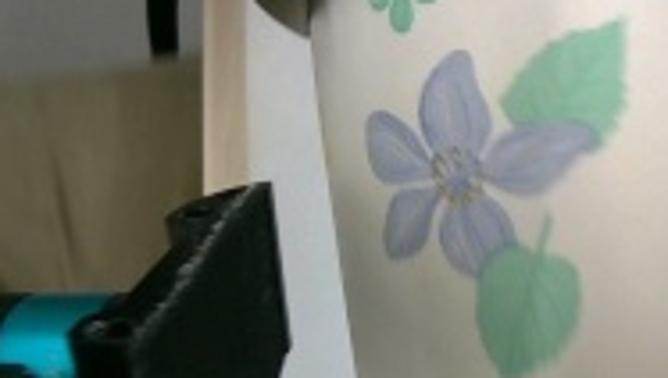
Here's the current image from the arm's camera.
farther from viewpoint the spot at pixel (x=133, y=340) vs the spot at pixel (x=33, y=115): the spot at pixel (x=33, y=115)
the spot at pixel (x=312, y=251) vs the spot at pixel (x=141, y=158) closest: the spot at pixel (x=312, y=251)
the spot at pixel (x=62, y=55) range from camera: 45.5 inches
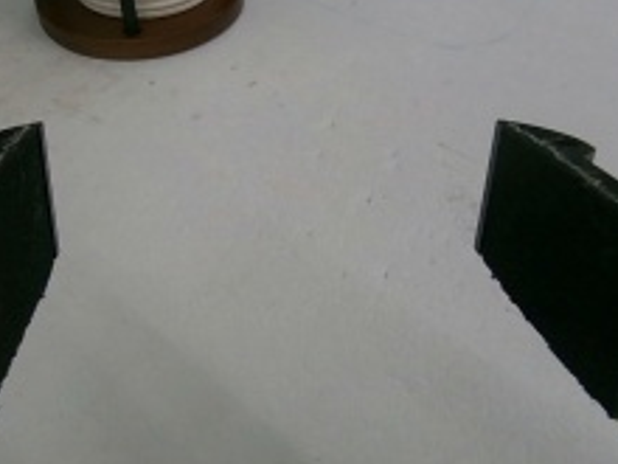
farther from viewpoint the spot at pixel (x=330, y=310) vs the spot at pixel (x=29, y=74): the spot at pixel (x=29, y=74)
the spot at pixel (x=515, y=142) vs the spot at pixel (x=139, y=170) closest: the spot at pixel (x=515, y=142)
the spot at pixel (x=366, y=288) range from camera: 7.9 inches
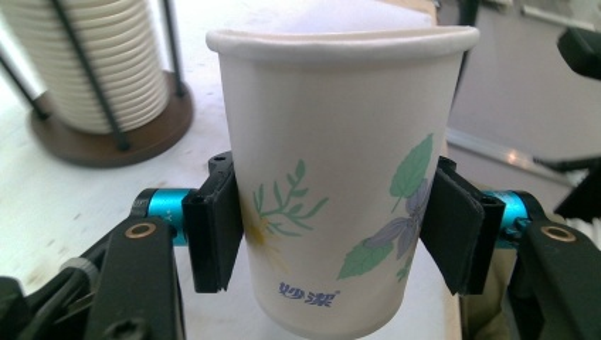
farther from viewpoint the spot at pixel (x=583, y=91) vs the spot at pixel (x=526, y=177): the spot at pixel (x=583, y=91)
the spot at pixel (x=562, y=20) vs the spot at pixel (x=158, y=47) closest: the spot at pixel (x=158, y=47)
the spot at pixel (x=335, y=235) range from camera: 2.7 inches
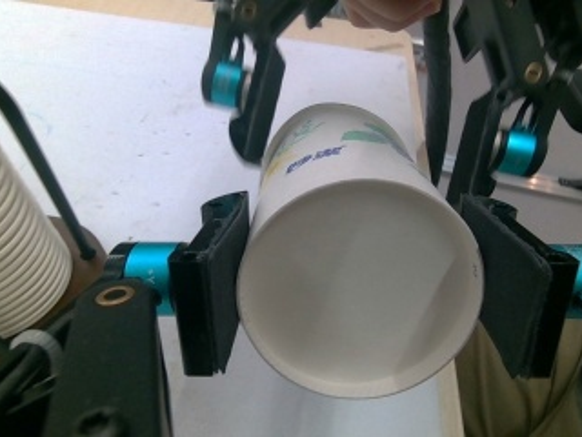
farther from viewpoint the spot at pixel (x=424, y=268) vs the spot at pixel (x=102, y=66): the spot at pixel (x=102, y=66)
the spot at pixel (x=504, y=315) vs the spot at pixel (x=99, y=93) closest: the spot at pixel (x=504, y=315)
the spot at pixel (x=322, y=348) range from camera: 3.4 inches
